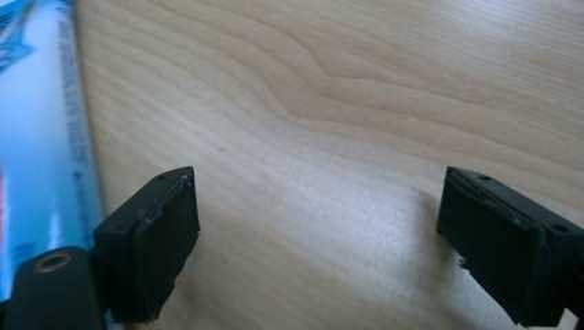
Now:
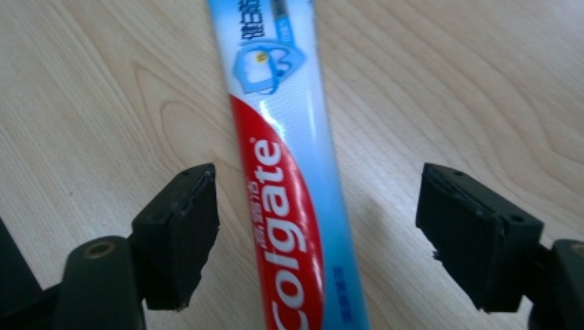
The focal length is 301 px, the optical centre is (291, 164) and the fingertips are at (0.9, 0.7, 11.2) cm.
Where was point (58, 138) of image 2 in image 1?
out of view
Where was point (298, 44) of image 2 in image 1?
[26, 40]
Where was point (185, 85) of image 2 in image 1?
out of view
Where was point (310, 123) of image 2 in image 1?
[26, 107]
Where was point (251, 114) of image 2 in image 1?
out of view
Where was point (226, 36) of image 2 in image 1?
out of view
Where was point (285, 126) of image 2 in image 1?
out of view
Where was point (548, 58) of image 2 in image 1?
[307, 1]
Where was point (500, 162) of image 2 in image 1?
[279, 101]
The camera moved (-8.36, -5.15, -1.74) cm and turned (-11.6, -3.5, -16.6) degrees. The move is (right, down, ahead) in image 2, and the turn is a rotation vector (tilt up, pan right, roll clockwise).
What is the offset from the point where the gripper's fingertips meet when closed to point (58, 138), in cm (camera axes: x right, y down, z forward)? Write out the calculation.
In image 1: out of view, so can't triangulate
Estimated depth ≈ 15.8 cm
Right of the camera ≈ -12.4 cm
Down from the camera ≈ -1.4 cm
From the fingertips = (right, down, depth) - fingertips = (-12.4, -1.4, 15.8) - (0.9, 0.7, 11.2) = (-13.3, -2.1, 4.6) cm
Between the fingers? no
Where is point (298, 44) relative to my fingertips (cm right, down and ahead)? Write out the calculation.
In image 1: (26, 40)
Lens distortion: small
Without the rotation = (26, 40) rotated by (11.6, 3.5, 16.6) degrees = (82, -108)
Shift in x = 82 - 298 = -216 px
Pixels from centre = 82 - 291 = -209 px
Depth = (focal length · move right - pixels from centre · move ahead) / shift = (301 · (-8.36) - (-209) · (-1.74)) / (-216) = (-2516.36 - 363.66) / (-216) = -2880.02 / (-216) = 13.3 cm
Right of the camera = (x - centre x) · depth / focal length = (298 - 291) · 13.3 / 301 = 0.3 cm
Down from the camera = (y - centre y) · depth / focal length = (44 - 164) · 13.3 / 301 = -5.3 cm
From the fingertips = (right, down, depth) - fingertips = (0.3, -5.3, 13.3) - (0.9, 0.7, 11.2) = (-0.6, -6.0, 2.1) cm
Between the fingers? no
